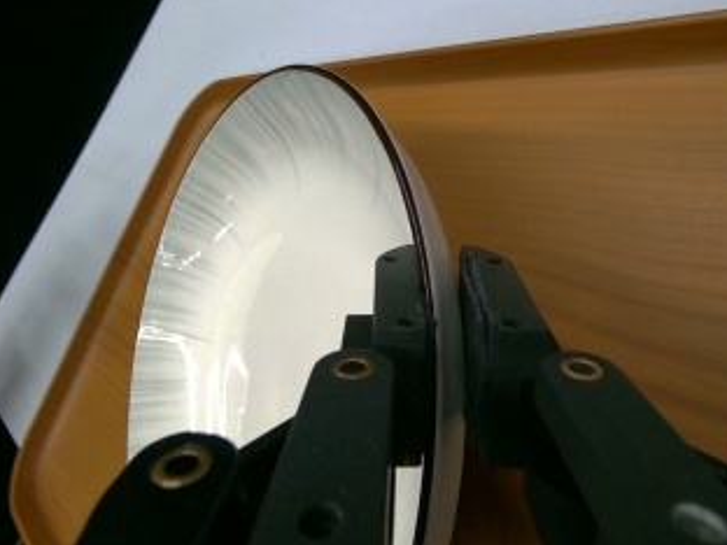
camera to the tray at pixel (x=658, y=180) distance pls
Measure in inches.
Roughly 5.2 inches.

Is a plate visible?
Yep

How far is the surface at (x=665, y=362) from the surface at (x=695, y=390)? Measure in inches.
Straight line: 0.3 inches.

